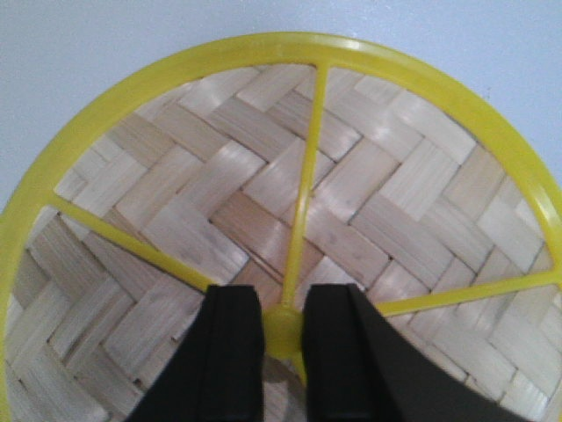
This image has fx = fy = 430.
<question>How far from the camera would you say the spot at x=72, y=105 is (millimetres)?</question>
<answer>The camera is 301mm from the spot at x=72, y=105.</answer>
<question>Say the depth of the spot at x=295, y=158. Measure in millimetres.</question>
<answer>The depth is 145mm.</answer>
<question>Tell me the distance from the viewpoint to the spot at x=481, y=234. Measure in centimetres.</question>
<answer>14.5cm from the camera.</answer>
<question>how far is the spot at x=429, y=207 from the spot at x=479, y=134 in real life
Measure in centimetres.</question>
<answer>Somewhere around 3.7cm.</answer>
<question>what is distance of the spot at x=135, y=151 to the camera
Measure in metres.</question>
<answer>0.151m from the camera.</answer>
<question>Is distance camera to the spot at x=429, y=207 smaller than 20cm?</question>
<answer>Yes</answer>
